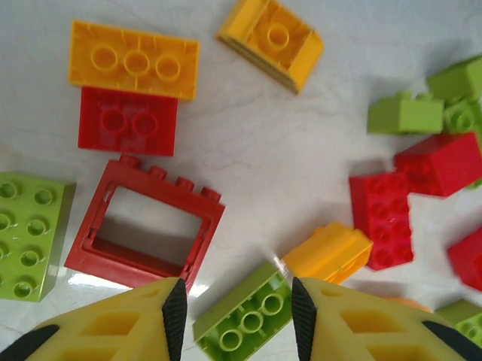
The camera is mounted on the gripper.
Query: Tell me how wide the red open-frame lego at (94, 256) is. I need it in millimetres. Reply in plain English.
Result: Best guess: 63 millimeters.
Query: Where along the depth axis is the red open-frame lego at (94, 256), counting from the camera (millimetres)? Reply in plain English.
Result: 147 millimeters.
